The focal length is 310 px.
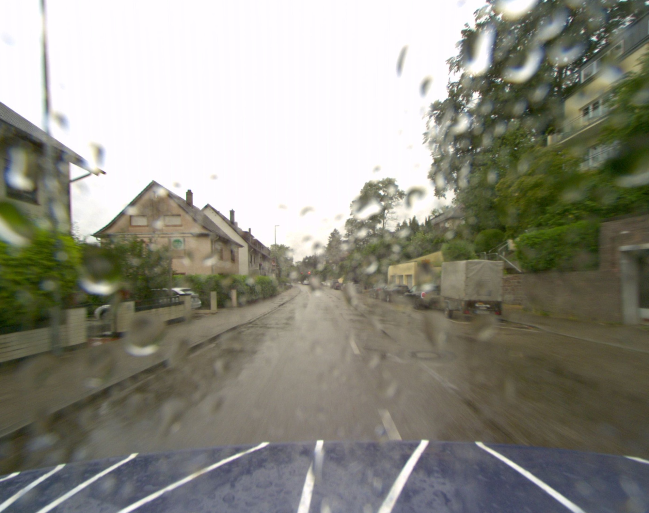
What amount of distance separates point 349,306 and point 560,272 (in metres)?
12.3

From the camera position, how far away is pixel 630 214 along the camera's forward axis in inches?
552

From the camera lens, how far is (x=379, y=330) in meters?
10.6

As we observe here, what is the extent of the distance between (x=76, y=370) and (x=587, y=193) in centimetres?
1891

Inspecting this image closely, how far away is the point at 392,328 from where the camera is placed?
10982mm

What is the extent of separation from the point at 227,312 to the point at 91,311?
8956 mm

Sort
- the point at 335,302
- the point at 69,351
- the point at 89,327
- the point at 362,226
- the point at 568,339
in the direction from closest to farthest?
the point at 69,351 → the point at 89,327 → the point at 568,339 → the point at 335,302 → the point at 362,226

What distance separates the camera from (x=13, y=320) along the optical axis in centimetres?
558

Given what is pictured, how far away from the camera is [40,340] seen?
20.3 ft

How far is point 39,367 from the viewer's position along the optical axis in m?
5.92

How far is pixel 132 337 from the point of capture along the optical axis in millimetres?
8954

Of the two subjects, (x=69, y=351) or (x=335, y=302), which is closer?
(x=69, y=351)

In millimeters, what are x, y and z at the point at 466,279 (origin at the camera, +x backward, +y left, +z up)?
(-11716, -5340, -882)

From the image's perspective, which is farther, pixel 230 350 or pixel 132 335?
pixel 132 335

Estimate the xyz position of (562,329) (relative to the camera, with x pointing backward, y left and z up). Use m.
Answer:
(-10.53, -8.13, -2.51)

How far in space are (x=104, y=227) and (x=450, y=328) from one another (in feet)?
99.2

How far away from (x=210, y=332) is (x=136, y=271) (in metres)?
3.31

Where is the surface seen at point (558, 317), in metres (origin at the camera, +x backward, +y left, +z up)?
(-12.09, -9.16, -2.42)

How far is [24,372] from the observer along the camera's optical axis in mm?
5674

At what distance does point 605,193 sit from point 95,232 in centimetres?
3572

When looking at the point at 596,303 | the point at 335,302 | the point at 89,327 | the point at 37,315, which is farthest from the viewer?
the point at 335,302

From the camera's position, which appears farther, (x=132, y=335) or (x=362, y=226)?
(x=362, y=226)

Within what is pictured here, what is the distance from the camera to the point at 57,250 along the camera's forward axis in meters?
6.47
